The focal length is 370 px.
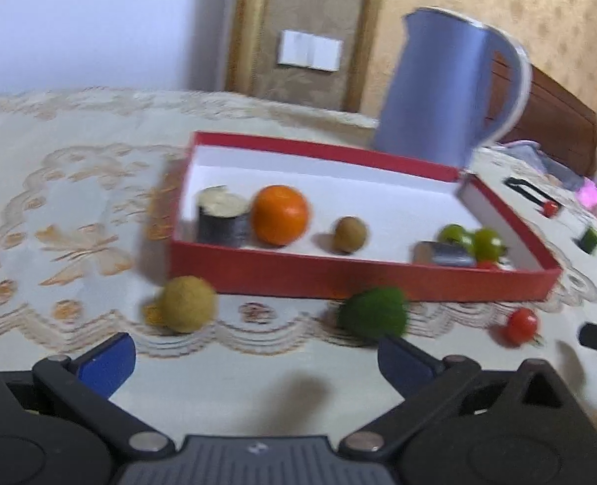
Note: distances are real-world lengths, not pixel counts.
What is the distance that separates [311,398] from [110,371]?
0.09m

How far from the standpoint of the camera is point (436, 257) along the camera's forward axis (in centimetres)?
22.9

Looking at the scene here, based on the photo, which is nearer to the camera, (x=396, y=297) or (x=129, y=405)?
(x=129, y=405)

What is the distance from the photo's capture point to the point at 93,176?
286 mm

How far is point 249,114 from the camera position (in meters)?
0.54

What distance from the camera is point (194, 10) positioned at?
773 mm

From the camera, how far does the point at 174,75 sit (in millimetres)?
848

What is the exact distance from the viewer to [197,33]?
810mm

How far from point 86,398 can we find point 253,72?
0.91 metres

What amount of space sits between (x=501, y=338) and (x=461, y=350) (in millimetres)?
44

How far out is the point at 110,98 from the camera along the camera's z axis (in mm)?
511

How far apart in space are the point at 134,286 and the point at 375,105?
106.3 centimetres

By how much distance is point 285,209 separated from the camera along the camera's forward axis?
0.24 meters

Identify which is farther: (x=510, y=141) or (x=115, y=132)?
(x=510, y=141)

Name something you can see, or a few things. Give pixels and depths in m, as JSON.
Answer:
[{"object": "red box", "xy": [367, 274], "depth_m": 0.209}]

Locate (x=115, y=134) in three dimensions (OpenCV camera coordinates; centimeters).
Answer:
(-21.0, -12.7, 37.7)

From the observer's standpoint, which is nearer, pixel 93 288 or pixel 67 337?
pixel 67 337

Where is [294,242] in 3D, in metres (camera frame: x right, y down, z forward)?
(-0.003, 0.000, 0.263)
